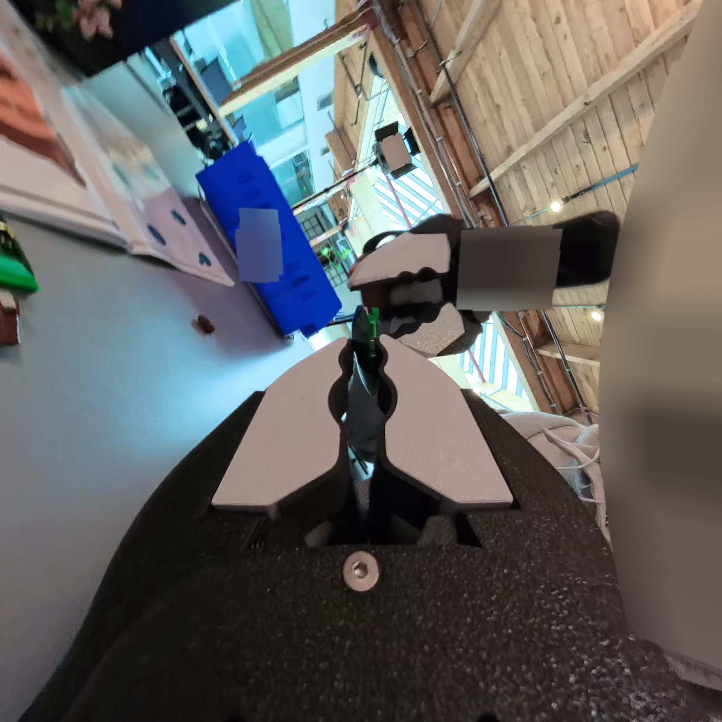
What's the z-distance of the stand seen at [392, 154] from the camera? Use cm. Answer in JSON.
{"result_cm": 211.3}
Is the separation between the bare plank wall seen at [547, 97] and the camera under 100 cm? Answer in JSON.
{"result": false}
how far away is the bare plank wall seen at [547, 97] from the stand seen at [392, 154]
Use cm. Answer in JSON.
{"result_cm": 191.3}
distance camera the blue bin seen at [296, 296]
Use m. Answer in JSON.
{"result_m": 0.469}
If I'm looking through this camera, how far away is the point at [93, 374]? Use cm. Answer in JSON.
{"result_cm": 11.9}
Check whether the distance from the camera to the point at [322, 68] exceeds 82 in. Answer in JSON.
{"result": true}
